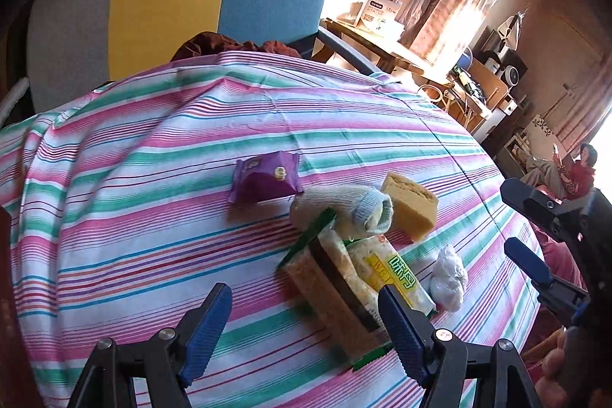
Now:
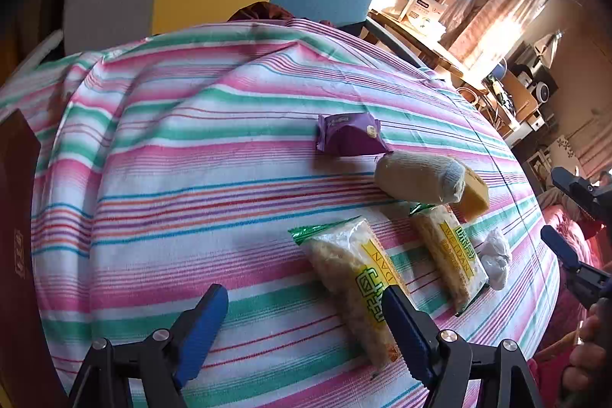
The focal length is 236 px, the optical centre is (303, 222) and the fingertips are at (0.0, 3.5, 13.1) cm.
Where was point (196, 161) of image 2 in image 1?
[125, 230]
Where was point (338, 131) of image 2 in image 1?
[246, 179]
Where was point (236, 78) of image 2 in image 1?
[159, 136]
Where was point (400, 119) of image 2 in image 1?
[335, 141]
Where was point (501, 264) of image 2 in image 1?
[452, 286]
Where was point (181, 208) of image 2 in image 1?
[116, 276]
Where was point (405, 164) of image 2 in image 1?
[314, 203]
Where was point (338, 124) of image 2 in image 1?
[248, 171]
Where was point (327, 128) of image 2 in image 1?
[241, 176]
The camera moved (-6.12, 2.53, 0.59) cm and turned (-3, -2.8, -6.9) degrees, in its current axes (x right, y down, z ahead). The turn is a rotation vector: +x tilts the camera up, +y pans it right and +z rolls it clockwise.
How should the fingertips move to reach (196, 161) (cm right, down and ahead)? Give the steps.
In image 1: (125, 230)
Lens distortion: too large to triangulate
Depth by eye ≈ 15.4 cm
Right of the camera ≈ -7.7 cm
Down from the camera ≈ -4.4 cm
Offset = (right, down, depth) - fingertips = (-7.7, -4.4, 15.4) - (0.0, 3.5, 13.1) = (-7.7, -7.9, 2.3) cm
If I closed now, would that point be between the fingertips? no
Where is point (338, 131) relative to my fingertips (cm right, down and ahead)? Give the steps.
In image 1: (246, 179)
Lens distortion: small
Corrected for the turn = (246, 179) rotated by (3, 2.8, 6.9) degrees = (264, 161)
Disparity in x = 264 - 338 = -74 px
Pixels from centre = 264 - 303 = -39 px
Depth = (focal length × move right - pixels from centre × move ahead) / disparity = (236 × (-6.12) - (-39) × 0.59) / (-74) = (-1444.32 - (-23.01)) / (-74) = -1421.31 / (-74) = 19.2 cm
Right of the camera ≈ 3.0 cm
Down from the camera ≈ -7.9 cm
Offset = (right, down, depth) - fingertips = (3.0, -7.9, 19.2) - (0.0, 3.5, 13.1) = (3.0, -11.4, 6.1) cm
If I closed now, would that point be between the fingertips? no
